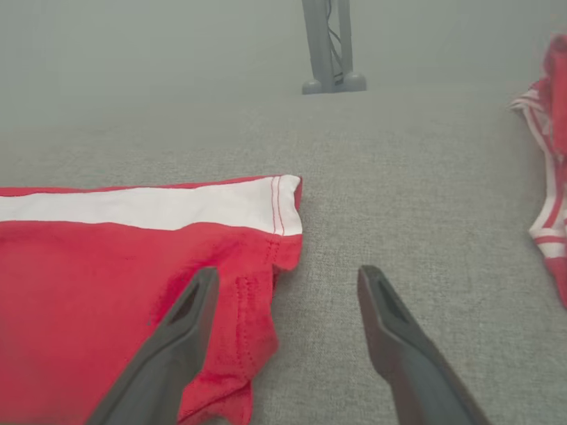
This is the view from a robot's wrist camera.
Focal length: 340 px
closer: pixel <534, 254> or pixel <303, 153>: Pixel <534, 254>.
closer: pixel <524, 318> or pixel <18, 88>: Pixel <524, 318>.
closer: pixel <170, 347> or pixel <355, 211>: Pixel <170, 347>.
pixel <309, 28> range from camera: 0.582 m.
pixel <170, 347>–pixel <534, 254> distance: 0.178 m.
dist pixel <355, 211> to pixel <303, 153>: 0.075 m.
